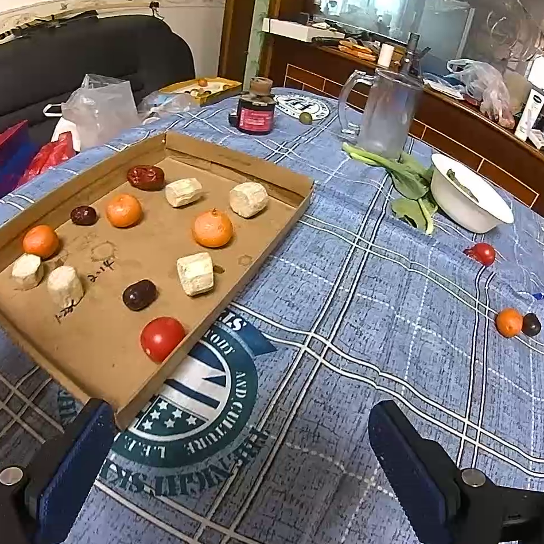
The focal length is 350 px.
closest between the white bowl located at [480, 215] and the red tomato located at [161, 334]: The red tomato.
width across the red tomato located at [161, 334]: 3.0 centimetres.
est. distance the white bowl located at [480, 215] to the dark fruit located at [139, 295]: 42.3 centimetres.
